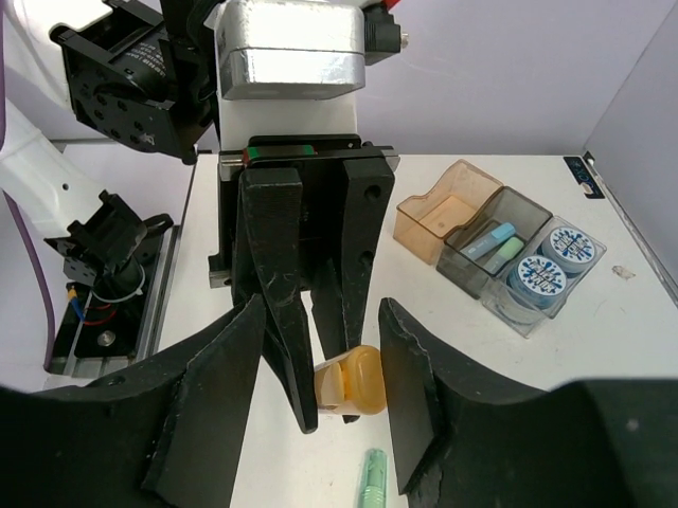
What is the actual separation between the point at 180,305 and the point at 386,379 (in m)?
0.464

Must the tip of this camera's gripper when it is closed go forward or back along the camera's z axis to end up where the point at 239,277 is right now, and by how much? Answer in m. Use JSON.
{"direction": "forward", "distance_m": 0.053}

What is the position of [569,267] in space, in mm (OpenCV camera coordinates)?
(292, 9, 523)

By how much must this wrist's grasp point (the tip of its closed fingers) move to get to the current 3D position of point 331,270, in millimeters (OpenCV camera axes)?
(2, -12, 44)

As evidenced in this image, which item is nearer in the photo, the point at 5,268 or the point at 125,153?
the point at 5,268

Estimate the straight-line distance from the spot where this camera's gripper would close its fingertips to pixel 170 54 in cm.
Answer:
16.1

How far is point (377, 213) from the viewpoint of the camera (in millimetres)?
180

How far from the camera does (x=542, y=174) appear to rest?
0.731 meters

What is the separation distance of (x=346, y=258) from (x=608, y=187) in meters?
0.740

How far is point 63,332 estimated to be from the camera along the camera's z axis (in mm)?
501

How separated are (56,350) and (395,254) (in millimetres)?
449

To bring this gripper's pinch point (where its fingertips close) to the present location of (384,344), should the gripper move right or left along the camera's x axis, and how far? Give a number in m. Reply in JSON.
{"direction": "right", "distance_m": 0.021}

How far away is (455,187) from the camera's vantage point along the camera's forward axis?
665mm

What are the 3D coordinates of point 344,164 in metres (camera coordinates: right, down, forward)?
(0.002, -0.039, 0.170)

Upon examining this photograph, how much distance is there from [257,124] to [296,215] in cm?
3.9

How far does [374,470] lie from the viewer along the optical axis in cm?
42.2

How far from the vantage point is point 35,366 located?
478mm

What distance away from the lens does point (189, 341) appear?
0.100 meters

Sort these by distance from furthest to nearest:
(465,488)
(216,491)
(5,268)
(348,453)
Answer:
(5,268)
(348,453)
(216,491)
(465,488)

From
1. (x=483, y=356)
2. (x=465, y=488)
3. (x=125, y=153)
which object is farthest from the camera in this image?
(x=125, y=153)

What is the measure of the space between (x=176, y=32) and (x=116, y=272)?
0.346 m

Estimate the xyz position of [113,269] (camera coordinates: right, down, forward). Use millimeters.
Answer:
(-248, 10, 454)

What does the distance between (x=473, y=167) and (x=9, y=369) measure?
664mm

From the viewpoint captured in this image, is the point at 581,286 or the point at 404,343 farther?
the point at 581,286

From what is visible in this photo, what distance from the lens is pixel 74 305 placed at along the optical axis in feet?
1.648

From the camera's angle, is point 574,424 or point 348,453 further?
point 348,453

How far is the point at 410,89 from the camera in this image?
68.9 centimetres
